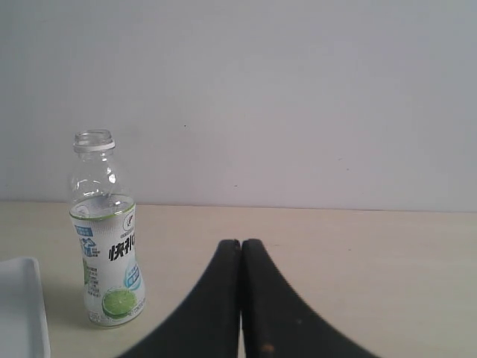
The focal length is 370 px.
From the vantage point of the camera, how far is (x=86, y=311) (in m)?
0.468

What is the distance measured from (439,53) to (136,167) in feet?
1.958

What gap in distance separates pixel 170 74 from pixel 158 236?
0.295 m

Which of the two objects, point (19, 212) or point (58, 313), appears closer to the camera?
point (58, 313)

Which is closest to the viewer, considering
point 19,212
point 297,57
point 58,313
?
point 58,313

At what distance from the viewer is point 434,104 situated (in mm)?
647

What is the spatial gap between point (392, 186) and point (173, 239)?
1.386 ft

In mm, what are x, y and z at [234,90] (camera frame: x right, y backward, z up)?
(-5, -681, 137)

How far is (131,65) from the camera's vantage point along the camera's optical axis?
688 mm

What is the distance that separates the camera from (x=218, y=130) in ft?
2.334

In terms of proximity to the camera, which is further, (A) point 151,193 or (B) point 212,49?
(A) point 151,193

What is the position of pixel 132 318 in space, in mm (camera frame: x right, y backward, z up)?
(-126, -445, -184)

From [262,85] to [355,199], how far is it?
28.9cm

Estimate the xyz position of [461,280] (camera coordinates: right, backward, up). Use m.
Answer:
(0.305, -0.505, -0.158)

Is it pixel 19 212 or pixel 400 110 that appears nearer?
pixel 400 110

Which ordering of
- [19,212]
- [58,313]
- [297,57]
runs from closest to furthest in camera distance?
[58,313], [297,57], [19,212]

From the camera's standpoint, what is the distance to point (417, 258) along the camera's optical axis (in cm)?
56.2

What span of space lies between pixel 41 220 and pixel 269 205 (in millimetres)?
450

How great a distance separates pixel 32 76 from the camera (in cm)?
72.2

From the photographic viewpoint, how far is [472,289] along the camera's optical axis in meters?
0.488

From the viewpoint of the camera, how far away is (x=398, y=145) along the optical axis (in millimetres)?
679

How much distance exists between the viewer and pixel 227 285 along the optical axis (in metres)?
0.084

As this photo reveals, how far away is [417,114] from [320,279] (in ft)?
1.153
